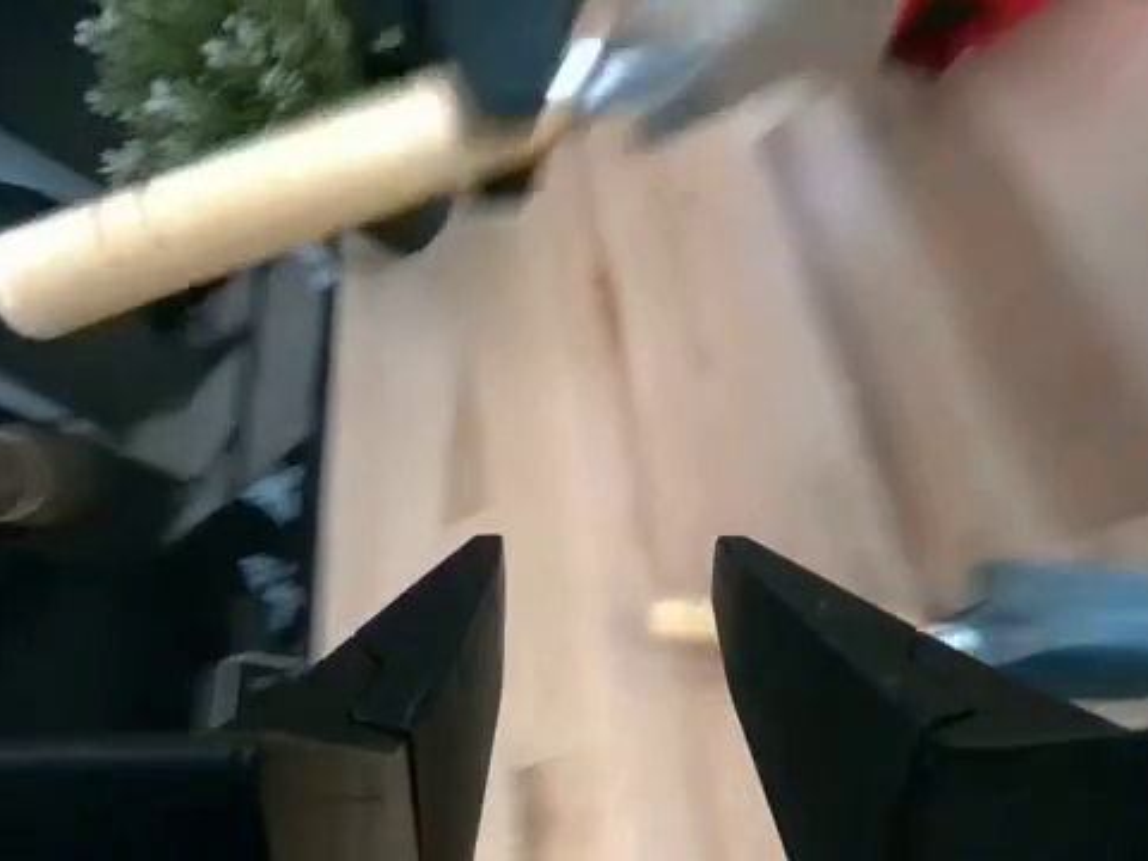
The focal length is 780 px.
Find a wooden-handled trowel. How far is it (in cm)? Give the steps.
Pixel: (333, 171)
Edges: (416, 76), (454, 189)
Apparent size = √((454 − 416)² + (189 − 76)²) = 119 px
Real size ≈ 1.8 cm
Distance from the camera = focal length × real size ÷ apparent size = 780 × 1.8 ÷ 119 = 11.8 cm
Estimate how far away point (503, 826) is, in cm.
32.1
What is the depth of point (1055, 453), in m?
0.248
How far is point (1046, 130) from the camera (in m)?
0.291
